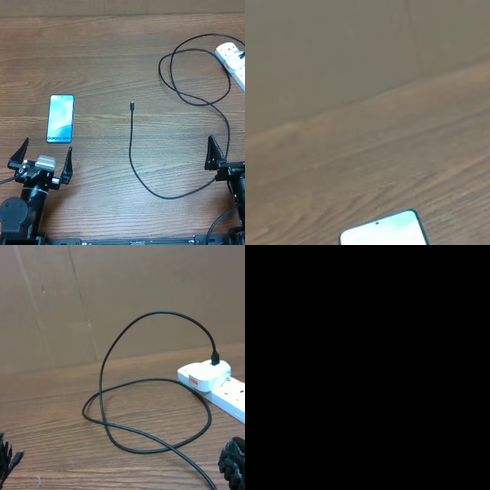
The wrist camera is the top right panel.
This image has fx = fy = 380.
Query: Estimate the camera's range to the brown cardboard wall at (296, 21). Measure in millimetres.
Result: 567
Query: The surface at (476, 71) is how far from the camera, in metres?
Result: 0.602
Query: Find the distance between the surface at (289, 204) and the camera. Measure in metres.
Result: 0.428
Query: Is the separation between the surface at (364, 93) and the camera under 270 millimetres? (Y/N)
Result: N
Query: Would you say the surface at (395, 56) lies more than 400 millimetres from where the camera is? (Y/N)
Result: Y
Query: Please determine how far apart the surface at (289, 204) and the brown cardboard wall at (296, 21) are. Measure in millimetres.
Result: 278
